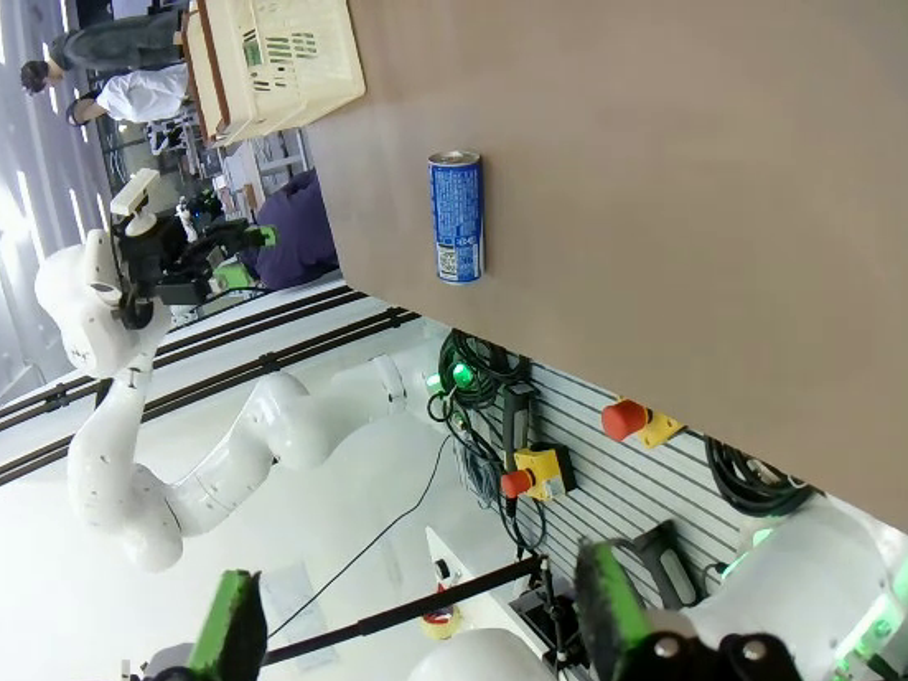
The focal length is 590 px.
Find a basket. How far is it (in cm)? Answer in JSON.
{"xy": [274, 65], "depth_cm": 68.7}
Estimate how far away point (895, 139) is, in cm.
20.0
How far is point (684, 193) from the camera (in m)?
0.349
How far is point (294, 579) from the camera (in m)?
1.757
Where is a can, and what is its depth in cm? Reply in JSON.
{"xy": [457, 197], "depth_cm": 56.5}
